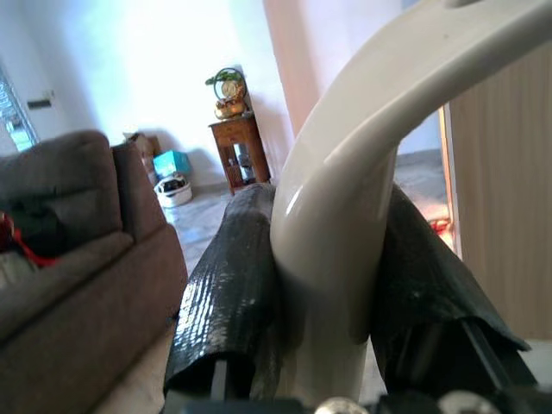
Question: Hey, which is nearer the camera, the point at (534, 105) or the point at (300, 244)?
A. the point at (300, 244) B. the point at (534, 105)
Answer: A

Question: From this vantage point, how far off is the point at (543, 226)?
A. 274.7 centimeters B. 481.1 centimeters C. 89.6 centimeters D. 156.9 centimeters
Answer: C

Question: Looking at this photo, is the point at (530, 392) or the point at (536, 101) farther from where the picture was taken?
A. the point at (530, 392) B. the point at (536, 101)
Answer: B

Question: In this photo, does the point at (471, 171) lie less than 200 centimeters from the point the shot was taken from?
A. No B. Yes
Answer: B

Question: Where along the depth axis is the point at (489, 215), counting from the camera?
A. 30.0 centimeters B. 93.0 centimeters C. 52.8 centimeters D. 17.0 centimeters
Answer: B

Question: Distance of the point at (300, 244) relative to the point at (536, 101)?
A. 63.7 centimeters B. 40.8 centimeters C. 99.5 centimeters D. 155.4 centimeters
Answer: C

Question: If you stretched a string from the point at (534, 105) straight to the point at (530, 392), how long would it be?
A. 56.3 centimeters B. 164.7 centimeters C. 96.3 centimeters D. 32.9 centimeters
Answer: C

